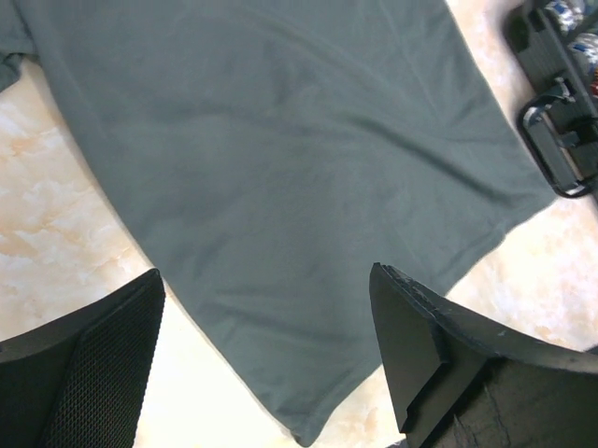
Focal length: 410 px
I want to know how far the point at (315, 274) is from the camera. Reply in plain English. Relative to the camera, the point at (315, 274) sits at a depth of 36.9 cm.
Distance of the point at (523, 119) from the lens? Reply in plain English. The depth of the point at (523, 119) is 48.9 cm.
Next: the point at (158, 216) or the point at (373, 245), which is closer to the camera? Reply in plain English. Measured from the camera, the closer of the point at (158, 216) and the point at (373, 245) is the point at (158, 216).
What is the depth value of the point at (107, 150)? Reply in plain English. Judging by eye, the point at (107, 150) is 30.0 cm from the camera.
Give me the range from the camera to the point at (459, 400). Reply in plain English. The camera sees the point at (459, 400) at a depth of 8.3 cm.
